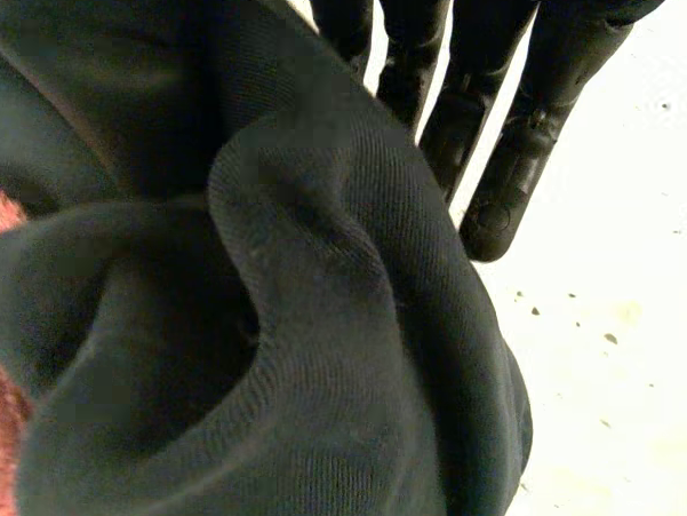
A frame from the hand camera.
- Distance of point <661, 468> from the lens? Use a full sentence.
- The image puts point <661, 468> at a depth of 0.41 m.
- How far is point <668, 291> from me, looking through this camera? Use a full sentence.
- Point <668, 291> has a depth from the camera of 0.44 m.
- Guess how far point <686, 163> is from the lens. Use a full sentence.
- Point <686, 163> has a depth from the camera of 0.46 m.
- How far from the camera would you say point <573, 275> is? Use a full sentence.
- The distance from the camera to point <573, 275> is 0.46 m.
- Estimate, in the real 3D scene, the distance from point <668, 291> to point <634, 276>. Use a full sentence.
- The vector from point <668, 291> to point <634, 276> has a length of 0.03 m.
